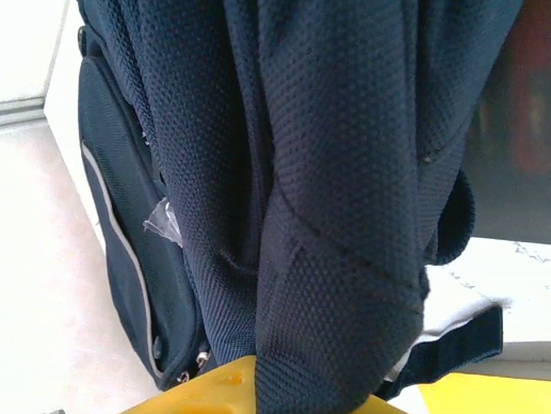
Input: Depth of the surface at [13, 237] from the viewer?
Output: Its depth is about 614 mm.
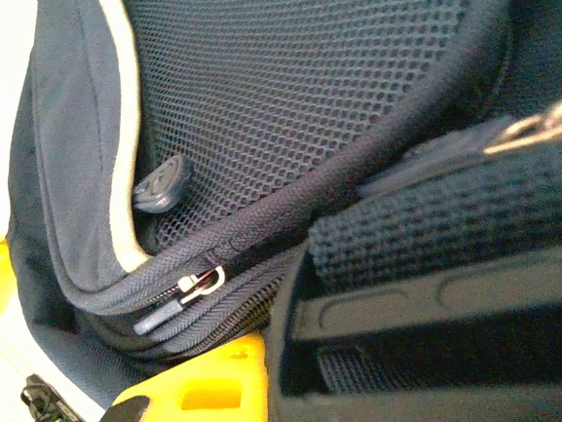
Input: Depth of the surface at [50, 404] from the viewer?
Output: Its depth is about 509 mm.
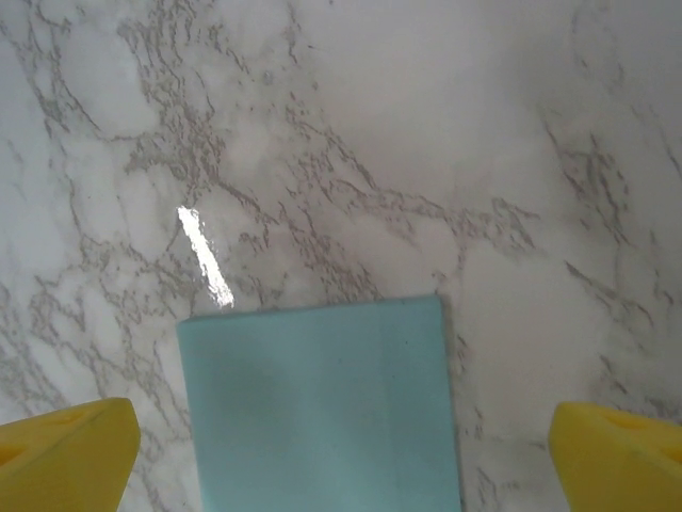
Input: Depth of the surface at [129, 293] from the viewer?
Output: Its depth is about 134 mm.
